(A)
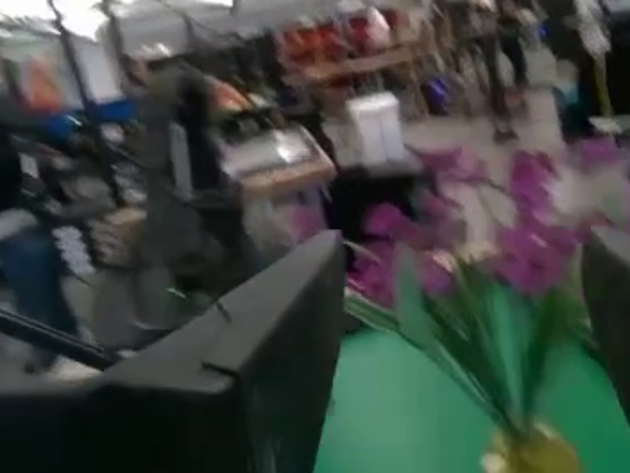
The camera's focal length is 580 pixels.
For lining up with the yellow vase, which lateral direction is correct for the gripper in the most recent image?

Right.

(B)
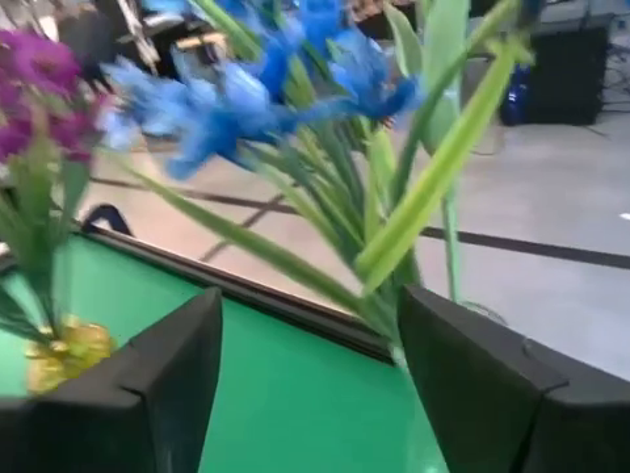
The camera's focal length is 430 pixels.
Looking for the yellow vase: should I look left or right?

Left.

